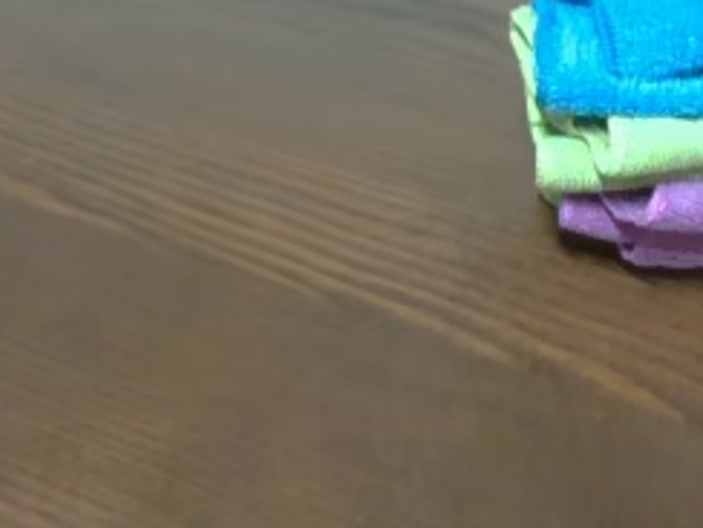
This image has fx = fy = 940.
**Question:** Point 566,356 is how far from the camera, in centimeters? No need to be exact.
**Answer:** Around 34 centimeters.

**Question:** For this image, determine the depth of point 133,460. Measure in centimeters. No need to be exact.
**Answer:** Its depth is about 30 centimeters.

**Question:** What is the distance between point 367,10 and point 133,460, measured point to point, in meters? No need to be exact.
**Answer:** Just about 0.34 meters.

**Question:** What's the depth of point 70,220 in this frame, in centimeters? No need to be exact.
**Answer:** I'd say 40 centimeters.

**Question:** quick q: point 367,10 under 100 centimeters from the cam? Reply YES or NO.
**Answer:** YES

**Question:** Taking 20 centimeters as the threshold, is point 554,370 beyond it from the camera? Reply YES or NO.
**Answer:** YES

